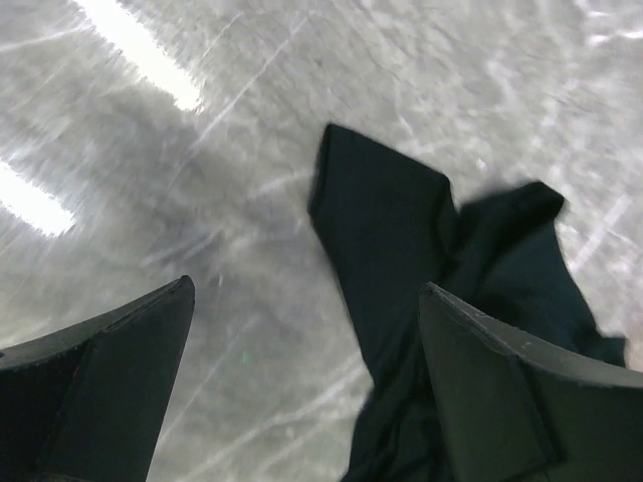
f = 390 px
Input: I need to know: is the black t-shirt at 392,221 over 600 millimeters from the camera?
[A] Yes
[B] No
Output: [B]
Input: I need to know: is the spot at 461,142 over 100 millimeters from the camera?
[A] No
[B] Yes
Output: [B]
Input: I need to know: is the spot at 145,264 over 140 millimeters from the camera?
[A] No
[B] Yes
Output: [B]
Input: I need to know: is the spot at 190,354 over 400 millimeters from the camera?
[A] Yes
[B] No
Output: [B]
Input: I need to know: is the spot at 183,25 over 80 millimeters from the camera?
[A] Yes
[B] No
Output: [A]
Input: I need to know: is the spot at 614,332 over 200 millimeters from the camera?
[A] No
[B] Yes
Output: [B]
